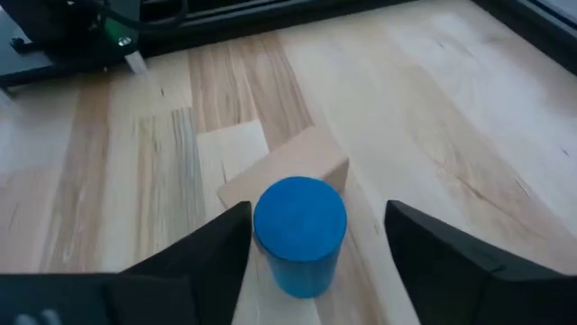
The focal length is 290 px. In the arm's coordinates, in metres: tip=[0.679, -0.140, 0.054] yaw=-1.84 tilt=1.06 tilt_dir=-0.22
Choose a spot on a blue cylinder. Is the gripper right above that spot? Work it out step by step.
Blue cylinder: at (298, 232)
Spot straight below the gripper: (321, 213)
Offset right in the picture ≈ -0.007 m
Offset up in the picture ≈ -0.015 m
Picture right, in the arm's axes = (cos(yaw), sin(yaw)) = (cos(-1.84), sin(-1.84)) = (-0.266, -0.964)
Picture up, in the arm's axes = (-sin(yaw), cos(yaw)) = (0.964, -0.266)
Move = offset right × picture right + offset up × picture up = -0.007 × (-0.266, -0.964) + (-0.015) × (0.964, -0.266) = (-0.013, 0.011) m
New position = tip + move = (0.679, -0.140) + (-0.013, 0.011) = (0.666, -0.129) m
Length of the move = √((-0.013)² + 0.011²) = 0.017 m
Lined up (within 0.02 m)? 0.017 < 0.02, so yes
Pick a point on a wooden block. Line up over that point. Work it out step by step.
Wooden block: at (293, 162)
Spot straight below the gripper: (321, 213)
Offset right in the picture ≈ -0.011 m
Offset up in the picture ≈ 0.035 m
Picture right, in the arm's axes = (cos(yaw), sin(yaw)) = (cos(-1.84), sin(-1.84)) = (-0.266, -0.964)
Picture up, in the arm's axes = (-sin(yaw), cos(yaw)) = (0.964, -0.266)
Move = offset right × picture right + offset up × picture up = -0.011 × (-0.266, -0.964) + 0.035 × (0.964, -0.266) = (0.037, 0.001) m
New position = tip + move = (0.679, -0.140) + (0.037, 0.001) = (0.716, -0.139) m
Length of the move = √(0.037² + 0.001²) = 0.037 m
Lined up already (within 0.02 m)? 0.037 ≥ 0.02, so no
